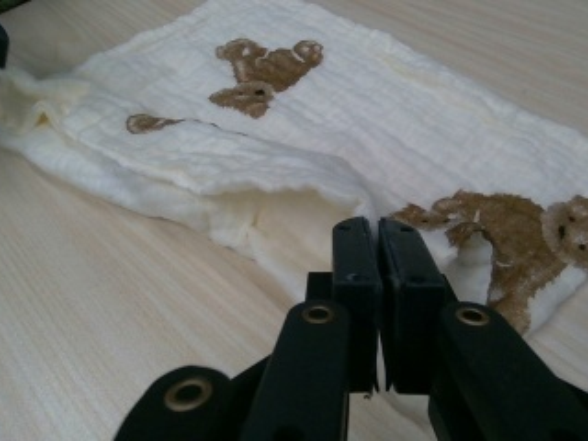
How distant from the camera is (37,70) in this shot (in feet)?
0.877

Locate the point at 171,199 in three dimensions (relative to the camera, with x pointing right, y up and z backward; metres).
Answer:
(-0.052, 0.009, -0.178)

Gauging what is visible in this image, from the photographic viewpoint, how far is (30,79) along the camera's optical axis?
0.763ft

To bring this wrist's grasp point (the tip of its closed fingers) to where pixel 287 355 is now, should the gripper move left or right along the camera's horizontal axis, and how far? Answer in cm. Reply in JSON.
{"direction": "left", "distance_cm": 2.0}

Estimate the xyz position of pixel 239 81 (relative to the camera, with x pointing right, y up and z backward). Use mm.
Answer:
(-31, 80, -234)

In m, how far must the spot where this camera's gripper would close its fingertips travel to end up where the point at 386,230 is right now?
0.017

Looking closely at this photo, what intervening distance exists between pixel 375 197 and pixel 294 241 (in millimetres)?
49

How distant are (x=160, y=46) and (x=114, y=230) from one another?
0.453 feet

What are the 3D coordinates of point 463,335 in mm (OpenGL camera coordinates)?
(27, -18, -62)

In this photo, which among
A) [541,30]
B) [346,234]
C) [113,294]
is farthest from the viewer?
[541,30]

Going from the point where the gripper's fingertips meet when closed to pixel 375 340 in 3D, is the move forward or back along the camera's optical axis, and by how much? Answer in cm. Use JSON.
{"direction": "back", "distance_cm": 3.5}

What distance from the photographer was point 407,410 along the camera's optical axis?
120mm

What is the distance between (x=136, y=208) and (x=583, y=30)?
269 mm

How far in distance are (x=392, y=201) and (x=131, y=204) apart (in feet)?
0.386

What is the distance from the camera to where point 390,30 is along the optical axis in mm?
244

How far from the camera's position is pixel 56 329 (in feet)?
0.542

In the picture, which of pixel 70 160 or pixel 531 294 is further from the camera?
pixel 70 160

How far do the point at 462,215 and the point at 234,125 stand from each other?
0.124m

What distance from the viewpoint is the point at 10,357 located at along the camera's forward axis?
16.2cm

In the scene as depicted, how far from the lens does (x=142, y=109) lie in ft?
0.742

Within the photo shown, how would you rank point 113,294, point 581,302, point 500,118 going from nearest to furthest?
point 581,302 < point 113,294 < point 500,118

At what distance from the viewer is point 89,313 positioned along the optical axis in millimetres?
167

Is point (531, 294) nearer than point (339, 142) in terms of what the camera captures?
Yes

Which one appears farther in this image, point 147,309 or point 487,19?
point 487,19

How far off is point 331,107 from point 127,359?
5.90 inches

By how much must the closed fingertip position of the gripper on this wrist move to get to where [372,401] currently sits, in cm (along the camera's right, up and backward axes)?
(0.5, -5.1, -1.3)

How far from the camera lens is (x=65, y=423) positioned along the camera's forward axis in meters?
0.145
